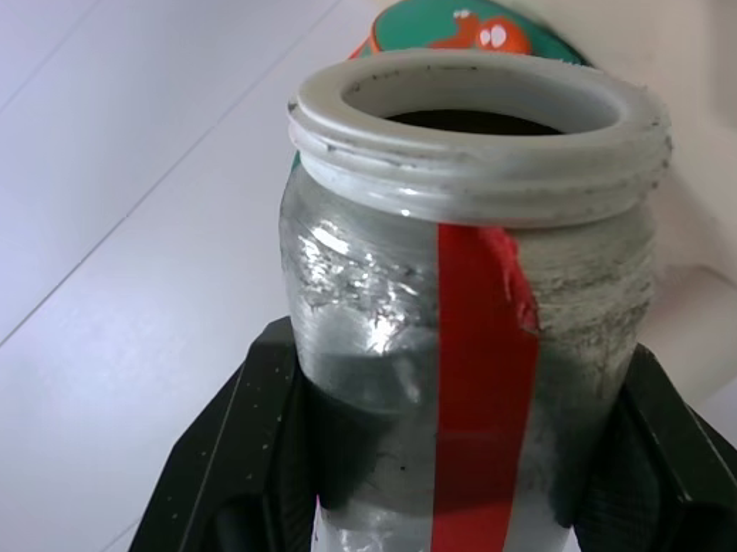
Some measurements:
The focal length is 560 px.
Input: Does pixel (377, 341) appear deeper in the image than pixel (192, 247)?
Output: Nope.
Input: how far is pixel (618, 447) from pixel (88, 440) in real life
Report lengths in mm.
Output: 787
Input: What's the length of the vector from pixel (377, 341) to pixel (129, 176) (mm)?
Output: 694
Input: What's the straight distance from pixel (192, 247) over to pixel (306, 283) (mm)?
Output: 642
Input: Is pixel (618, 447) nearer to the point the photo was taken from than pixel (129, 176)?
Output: Yep.
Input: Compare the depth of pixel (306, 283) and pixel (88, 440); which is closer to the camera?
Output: pixel (306, 283)
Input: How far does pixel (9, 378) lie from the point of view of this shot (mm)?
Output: 737
